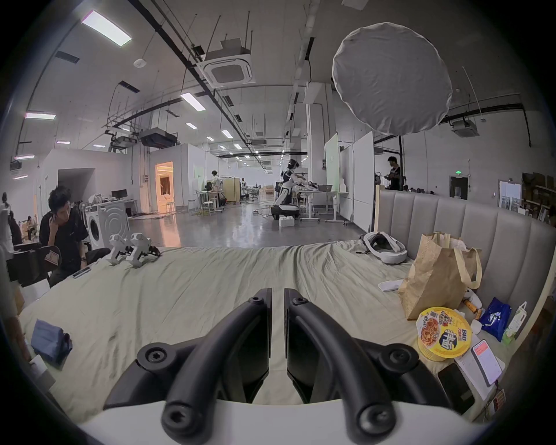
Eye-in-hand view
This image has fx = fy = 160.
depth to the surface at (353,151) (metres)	3.03
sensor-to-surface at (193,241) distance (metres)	2.77
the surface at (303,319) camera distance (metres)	0.07
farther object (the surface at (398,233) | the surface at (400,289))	surface at (398,233)
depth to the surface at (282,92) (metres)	5.09
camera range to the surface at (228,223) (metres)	4.07
